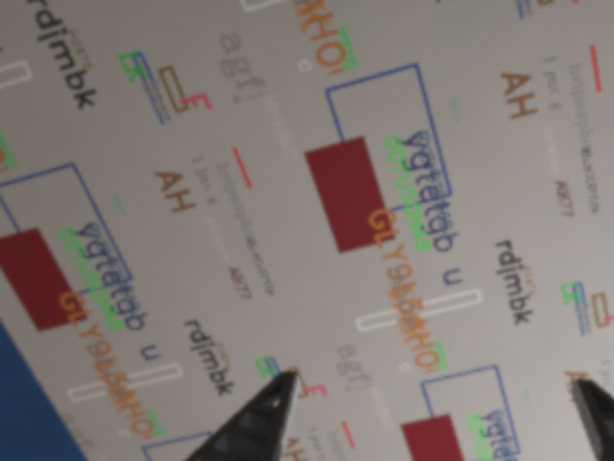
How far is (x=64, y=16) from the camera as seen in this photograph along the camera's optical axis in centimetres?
33.5

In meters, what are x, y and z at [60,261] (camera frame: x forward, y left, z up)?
(0.390, 0.136, -0.017)

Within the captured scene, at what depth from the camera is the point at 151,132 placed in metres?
0.353

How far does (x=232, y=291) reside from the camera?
15.22 inches

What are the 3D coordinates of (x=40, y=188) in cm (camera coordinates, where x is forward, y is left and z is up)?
(37.3, 13.9, 2.2)

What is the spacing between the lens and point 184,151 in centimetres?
35.5

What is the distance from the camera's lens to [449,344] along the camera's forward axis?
385 millimetres

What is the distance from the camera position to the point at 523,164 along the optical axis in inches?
13.25

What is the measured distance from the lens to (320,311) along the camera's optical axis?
0.386 metres

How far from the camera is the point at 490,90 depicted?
32.3 centimetres

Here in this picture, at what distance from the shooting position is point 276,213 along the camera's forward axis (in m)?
0.364
